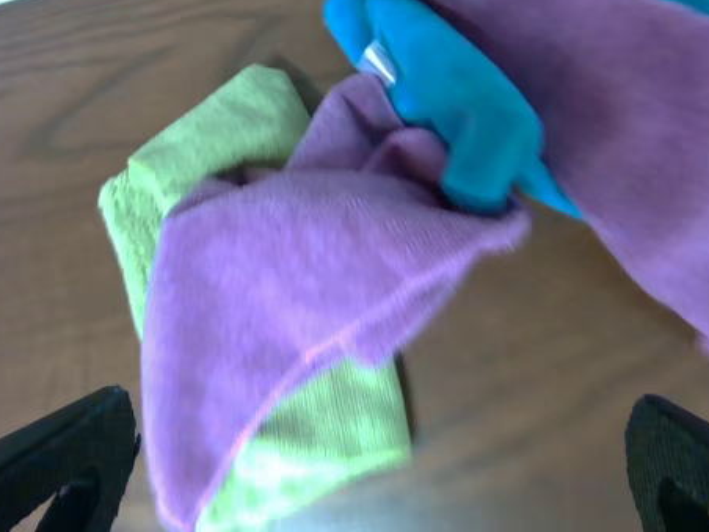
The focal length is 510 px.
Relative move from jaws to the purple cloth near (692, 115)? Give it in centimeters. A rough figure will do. 13 centimetres right, 4 centimetres up, 14 centimetres forward.
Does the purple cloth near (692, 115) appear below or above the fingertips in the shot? Above.
